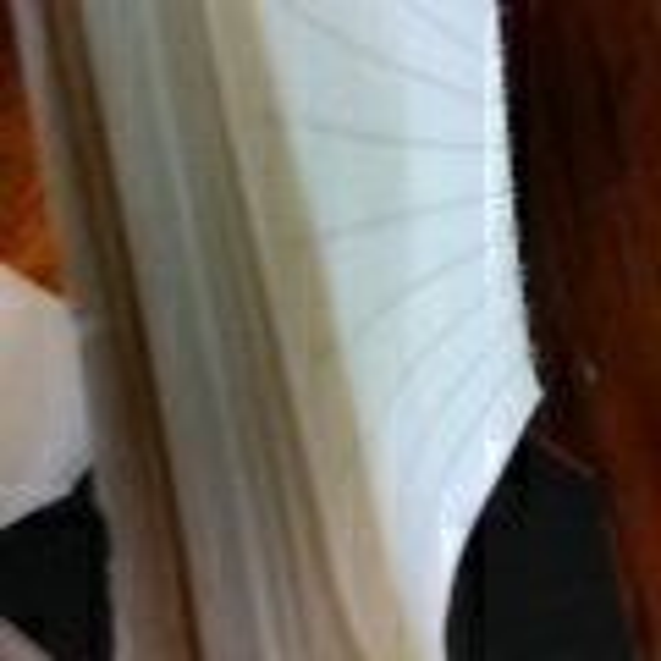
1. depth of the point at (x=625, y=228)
Maybe 24 cm.
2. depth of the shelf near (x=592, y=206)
Maybe 27 cm.
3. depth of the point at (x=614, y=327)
Maybe 27 cm.
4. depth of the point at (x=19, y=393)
Maybe 40 cm.
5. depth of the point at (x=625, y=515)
Maybe 29 cm.
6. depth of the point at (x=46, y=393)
Maybe 43 cm.
